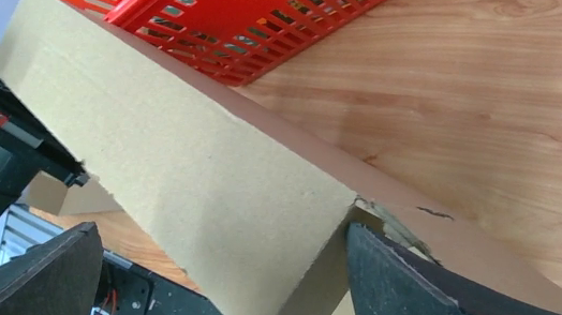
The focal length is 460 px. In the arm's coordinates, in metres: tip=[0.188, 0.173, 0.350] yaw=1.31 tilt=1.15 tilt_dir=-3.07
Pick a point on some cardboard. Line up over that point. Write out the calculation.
Cardboard: pixel (245, 194)
Spot straight below the gripper: (240, 235)
Gap right in the image ~ 0.001 m
Gap up in the image ~ 0.015 m
Image right, in the arm's axes = (cos(yaw), sin(yaw)) = (cos(1.31), sin(1.31)) = (0.258, 0.966)
Image up, in the arm's axes = (-sin(yaw), cos(yaw)) = (-0.966, 0.258)
Move = gap right * image right + gap up * image up = 0.001 * (0.258, 0.966) + 0.015 * (-0.966, 0.258) = (-0.014, 0.005) m
New position = tip + move = (0.188, 0.173) + (-0.014, 0.005) = (0.174, 0.178) m
Distance to move = sqrt((-0.014)**2 + 0.005**2) = 0.015 m
Lined up before the move (within 0.02 m)? 0.015 < 0.02, so yes
